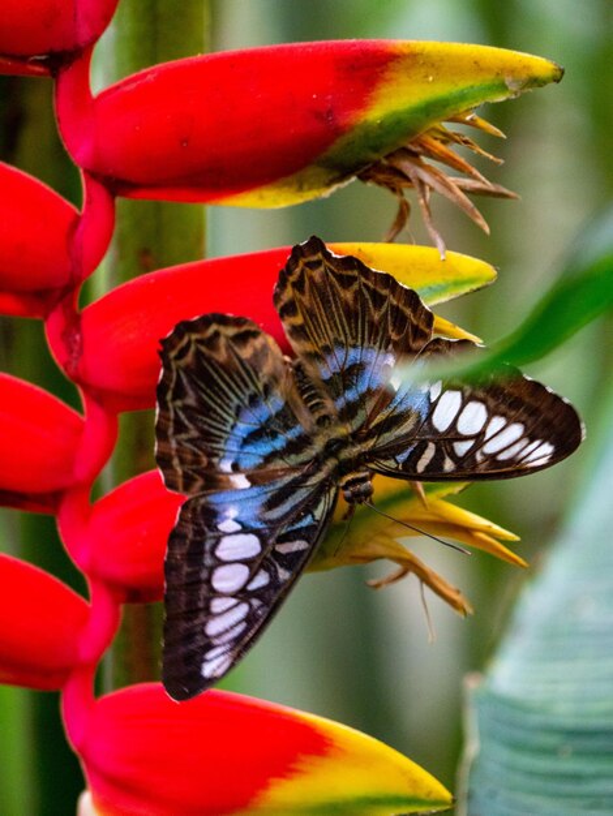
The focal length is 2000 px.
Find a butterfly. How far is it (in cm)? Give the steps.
Pixel: (313, 441)
Opposite edges: (168, 566), (446, 339)
Size in the image = √((446 − 168)² + (566 − 339)²) = 359 px
Actual size ≈ 6.5 cm
Distance from the camera = focal length × actual size ÷ size in the image = 2000 × 6.5 ÷ 359 = 36.2 cm
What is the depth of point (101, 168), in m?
0.368
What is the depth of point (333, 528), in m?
0.376
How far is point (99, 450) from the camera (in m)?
0.378
